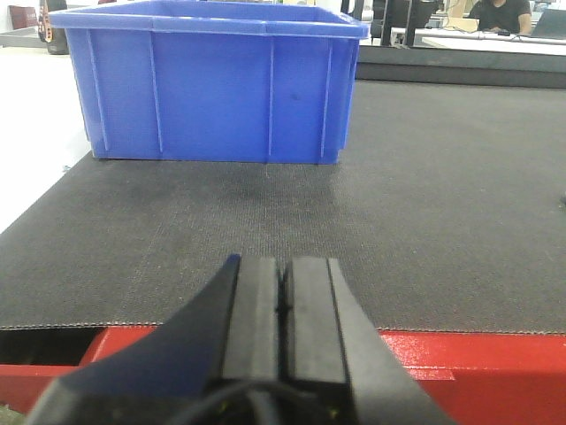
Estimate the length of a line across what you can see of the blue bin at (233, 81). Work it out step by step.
Real size ≈ 31.9 cm
Edge pixels: (76, 77), (352, 84)
Apparent size = √((352 - 76)² + (84 - 77)²) = 276 px
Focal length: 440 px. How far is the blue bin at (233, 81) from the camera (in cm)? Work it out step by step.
Distance = focal length · real size / apparent size = 440 · 31.9 / 276 = 50.9 cm
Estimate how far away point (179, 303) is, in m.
0.308
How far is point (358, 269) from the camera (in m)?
0.353
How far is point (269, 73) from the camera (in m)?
0.502
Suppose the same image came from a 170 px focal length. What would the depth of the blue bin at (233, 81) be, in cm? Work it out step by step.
Distance = focal length · real size / apparent size = 170 · 31.9 / 276 = 19.6 cm
